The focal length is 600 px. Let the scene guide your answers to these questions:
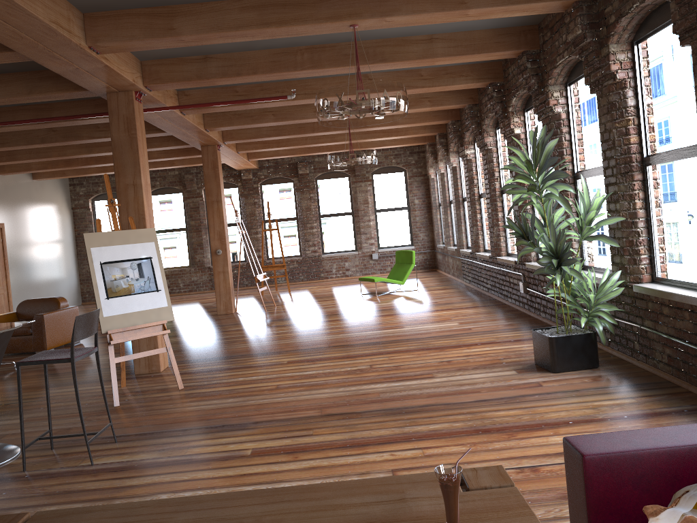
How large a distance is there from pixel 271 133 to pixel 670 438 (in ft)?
31.5

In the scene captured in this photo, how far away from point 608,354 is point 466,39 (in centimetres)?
356

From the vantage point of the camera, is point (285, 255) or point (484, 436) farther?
point (285, 255)

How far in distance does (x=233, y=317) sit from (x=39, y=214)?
6556 mm

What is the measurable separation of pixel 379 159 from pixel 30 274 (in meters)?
8.69

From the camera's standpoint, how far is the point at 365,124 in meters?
5.63

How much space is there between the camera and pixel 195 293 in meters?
15.8

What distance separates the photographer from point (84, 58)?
17.4ft

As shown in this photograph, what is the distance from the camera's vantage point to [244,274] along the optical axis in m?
15.8

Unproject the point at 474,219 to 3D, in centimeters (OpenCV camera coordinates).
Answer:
(229, -25, 1095)

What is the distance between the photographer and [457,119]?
36.0 ft

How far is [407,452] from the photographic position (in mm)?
3662

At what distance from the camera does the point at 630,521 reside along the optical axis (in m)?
1.95

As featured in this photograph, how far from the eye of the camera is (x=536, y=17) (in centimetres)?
633

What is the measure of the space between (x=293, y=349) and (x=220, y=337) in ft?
5.88

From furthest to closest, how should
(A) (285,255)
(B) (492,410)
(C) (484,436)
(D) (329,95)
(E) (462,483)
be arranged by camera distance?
(A) (285,255), (D) (329,95), (B) (492,410), (C) (484,436), (E) (462,483)

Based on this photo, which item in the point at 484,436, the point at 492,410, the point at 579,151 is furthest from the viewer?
the point at 579,151

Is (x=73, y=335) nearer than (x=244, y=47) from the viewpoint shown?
Yes

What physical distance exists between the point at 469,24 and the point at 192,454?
4939 millimetres

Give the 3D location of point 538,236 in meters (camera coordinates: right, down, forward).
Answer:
(1.62, 0.03, 5.14)

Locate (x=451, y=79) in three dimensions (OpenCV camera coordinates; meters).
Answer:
(1.38, -2.06, 8.04)

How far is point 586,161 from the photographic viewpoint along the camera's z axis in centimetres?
623
